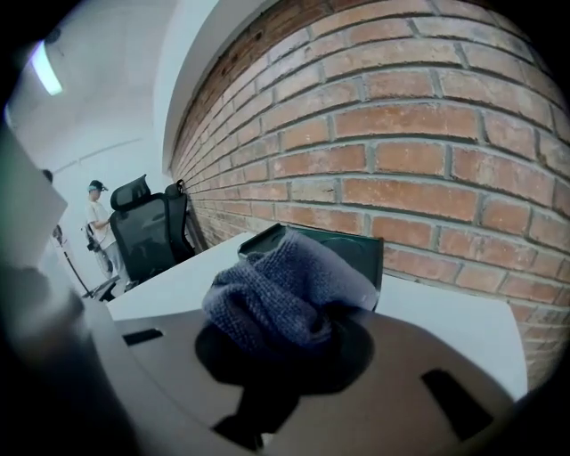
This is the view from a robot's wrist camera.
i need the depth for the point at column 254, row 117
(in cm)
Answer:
29.9 cm.
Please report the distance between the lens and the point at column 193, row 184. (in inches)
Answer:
35.6 in.
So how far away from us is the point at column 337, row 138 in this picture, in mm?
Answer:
205 mm.
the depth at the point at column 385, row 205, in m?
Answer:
0.196 m.
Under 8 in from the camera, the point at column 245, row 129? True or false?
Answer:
False.
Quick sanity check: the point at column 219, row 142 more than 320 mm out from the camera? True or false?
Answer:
True.
